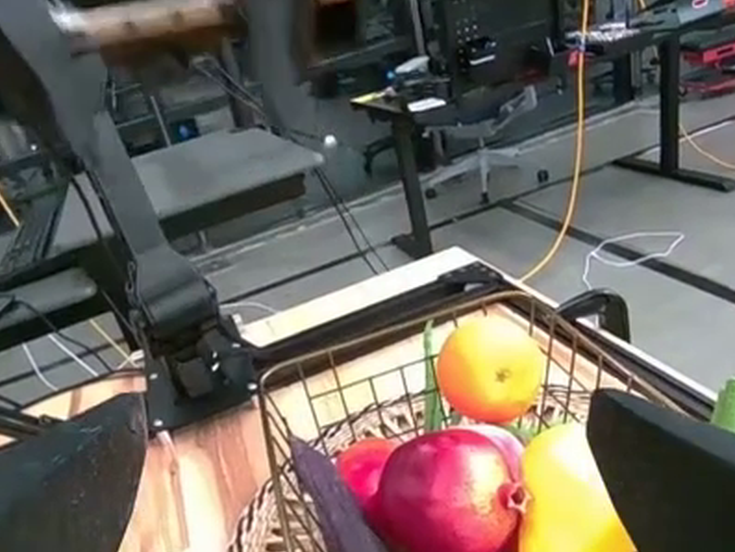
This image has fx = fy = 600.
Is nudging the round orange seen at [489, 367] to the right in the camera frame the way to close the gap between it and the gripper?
no
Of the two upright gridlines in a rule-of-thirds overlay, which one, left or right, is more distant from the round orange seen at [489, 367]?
left
